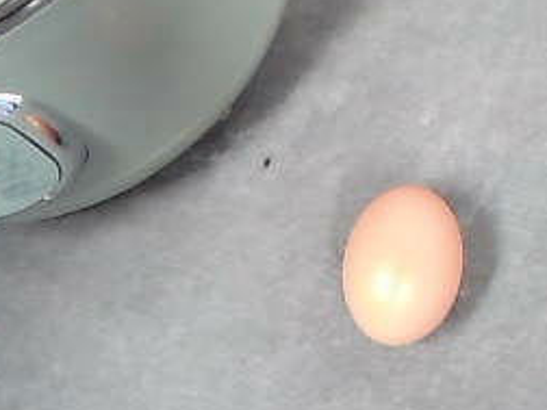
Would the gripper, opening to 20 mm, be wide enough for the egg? nope
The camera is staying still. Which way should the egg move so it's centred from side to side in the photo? left
